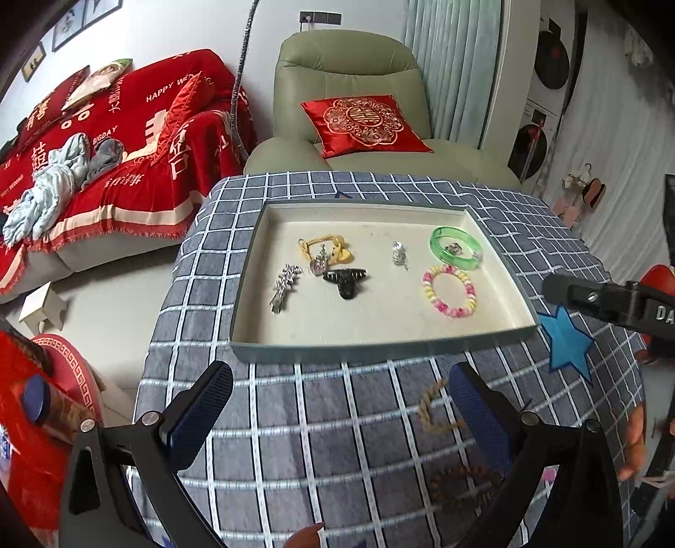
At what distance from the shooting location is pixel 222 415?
0.573 ft

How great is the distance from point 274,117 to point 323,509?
1297 mm

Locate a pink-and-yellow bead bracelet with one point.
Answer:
[452, 312]

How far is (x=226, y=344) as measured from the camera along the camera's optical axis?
0.219 metres

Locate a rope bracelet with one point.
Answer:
(426, 411)

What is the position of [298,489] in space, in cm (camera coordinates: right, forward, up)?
(-3.0, 14.1, -14.1)

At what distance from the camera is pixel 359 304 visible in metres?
0.251

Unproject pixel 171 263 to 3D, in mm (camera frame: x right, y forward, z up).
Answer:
(-784, 1025, 117)

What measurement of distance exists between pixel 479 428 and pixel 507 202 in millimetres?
551

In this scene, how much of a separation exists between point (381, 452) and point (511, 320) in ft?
0.662

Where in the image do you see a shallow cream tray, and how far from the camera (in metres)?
(380, 352), 0.199 metres

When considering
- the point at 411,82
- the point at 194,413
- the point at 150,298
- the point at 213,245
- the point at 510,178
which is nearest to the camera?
the point at 194,413

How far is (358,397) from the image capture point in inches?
7.60

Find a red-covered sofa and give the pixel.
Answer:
(133,126)

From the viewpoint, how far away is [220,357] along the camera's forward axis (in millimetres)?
209

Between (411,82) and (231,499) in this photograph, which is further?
(411,82)

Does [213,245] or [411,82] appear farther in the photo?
[411,82]

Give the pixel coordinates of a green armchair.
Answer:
(350, 72)

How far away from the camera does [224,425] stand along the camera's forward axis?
16.9 cm

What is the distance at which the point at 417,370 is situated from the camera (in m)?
0.210

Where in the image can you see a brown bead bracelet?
[443, 481]

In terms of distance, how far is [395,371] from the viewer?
209mm

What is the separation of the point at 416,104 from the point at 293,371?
1.367m
